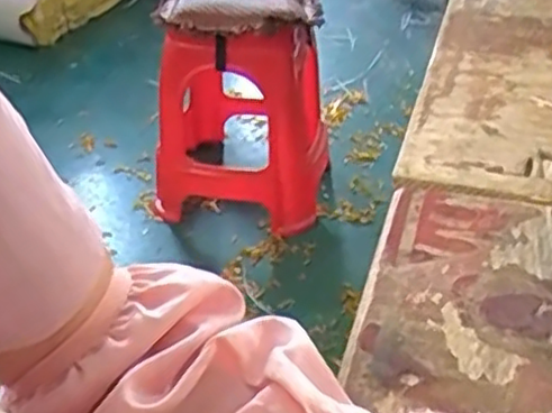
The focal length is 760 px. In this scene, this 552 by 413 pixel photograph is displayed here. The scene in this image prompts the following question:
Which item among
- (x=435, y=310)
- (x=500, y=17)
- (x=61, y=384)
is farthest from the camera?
(x=500, y=17)

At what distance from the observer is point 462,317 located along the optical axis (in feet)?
1.361

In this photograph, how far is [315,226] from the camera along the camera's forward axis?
183.5 centimetres

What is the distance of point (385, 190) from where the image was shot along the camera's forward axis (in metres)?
1.949

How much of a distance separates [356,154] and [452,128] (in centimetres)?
157.0

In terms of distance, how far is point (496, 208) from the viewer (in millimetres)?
502

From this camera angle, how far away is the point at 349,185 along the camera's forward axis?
1950mm

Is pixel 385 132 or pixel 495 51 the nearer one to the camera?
pixel 495 51

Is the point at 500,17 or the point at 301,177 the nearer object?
the point at 500,17

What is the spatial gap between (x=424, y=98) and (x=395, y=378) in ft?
1.080

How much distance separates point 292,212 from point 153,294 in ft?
4.838

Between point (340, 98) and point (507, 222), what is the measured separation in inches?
76.70

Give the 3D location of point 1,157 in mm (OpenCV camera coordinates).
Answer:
(-94, -17, 263)

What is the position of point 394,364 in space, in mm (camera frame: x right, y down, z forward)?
(60, 80, 384)

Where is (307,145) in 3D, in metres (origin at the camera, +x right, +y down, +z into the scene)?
(0.077, -0.149, 1.848)

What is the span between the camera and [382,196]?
1.923m

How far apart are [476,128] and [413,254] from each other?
0.179m

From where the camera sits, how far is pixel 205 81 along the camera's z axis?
6.706 ft

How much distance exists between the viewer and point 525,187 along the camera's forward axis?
1.719 feet

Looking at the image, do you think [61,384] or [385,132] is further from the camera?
[385,132]

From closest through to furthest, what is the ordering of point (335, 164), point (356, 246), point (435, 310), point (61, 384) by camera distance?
point (61, 384)
point (435, 310)
point (356, 246)
point (335, 164)

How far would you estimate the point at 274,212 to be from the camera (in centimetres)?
181.6

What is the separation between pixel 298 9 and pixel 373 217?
523mm
